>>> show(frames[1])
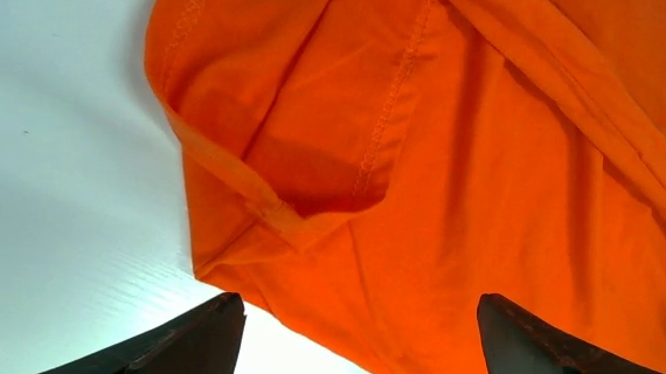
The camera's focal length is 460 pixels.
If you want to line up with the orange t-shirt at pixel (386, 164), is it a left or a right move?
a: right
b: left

a

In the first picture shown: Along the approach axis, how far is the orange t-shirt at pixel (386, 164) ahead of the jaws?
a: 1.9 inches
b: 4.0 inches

b

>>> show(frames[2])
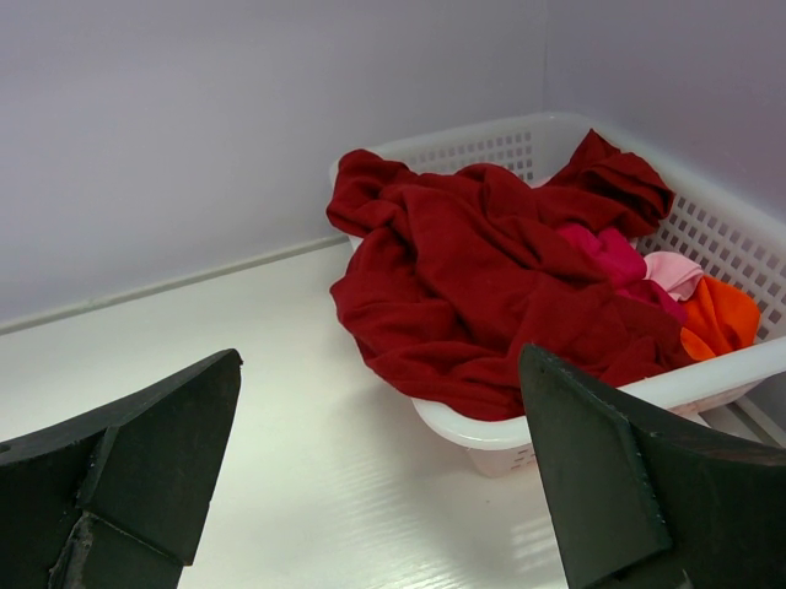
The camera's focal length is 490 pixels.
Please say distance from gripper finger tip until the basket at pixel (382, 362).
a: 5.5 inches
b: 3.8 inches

b

